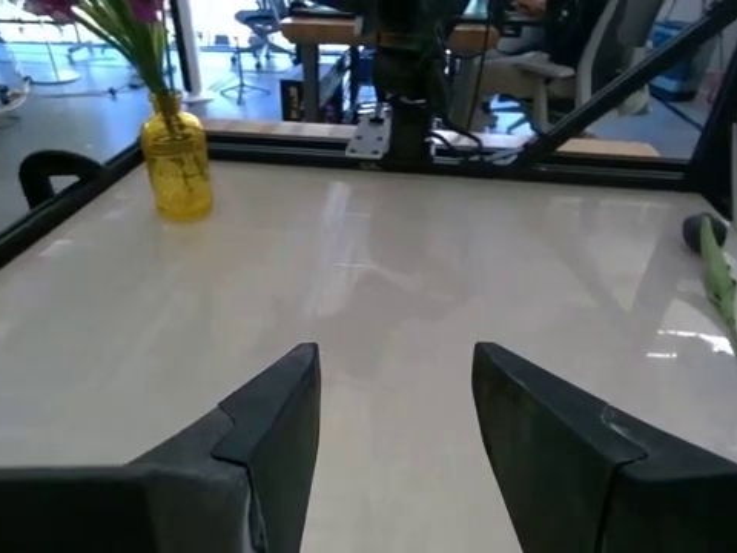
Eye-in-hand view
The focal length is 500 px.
(1) What's the spatial distance between pixel (135, 483) and pixel (680, 354)?
(1) 17.1 inches
(2) 24.1 inches
Solution: (1) 17.1 inches
(2) Which object lies further away from the lens, pixel (71, 72) or pixel (23, 94)?
(1) pixel (23, 94)
(2) pixel (71, 72)
Solution: (2) pixel (71, 72)
(3) I'm checking: pixel (327, 420) further than 30 inches from the camera?
(1) Yes
(2) No
Solution: (2) No
(4) Looking at this photo, what's the depth of pixel (670, 66)?
(1) 32.9 inches
(2) 22.5 inches
Solution: (2) 22.5 inches
(5) please estimate depth for pixel (680, 354)
(1) 24.1 inches
(2) 9.4 inches
(3) 15.1 inches
Solution: (3) 15.1 inches
(6) From pixel (79, 68), how far is pixel (327, 420)?
(1) 217.8 inches
(2) 107.2 inches
Solution: (1) 217.8 inches
(7) how far is it pixel (23, 94) to pixel (71, 72)
(1) 14.6 inches
(2) 29.8 inches
(3) 10.2 inches
(4) 20.8 inches
Solution: (2) 29.8 inches
(8) Need depth of pixel (135, 483) from the camera.
(1) 1.4 inches
(2) 2.9 inches
(3) 0.6 inches
(4) 0.3 inches
Solution: (1) 1.4 inches
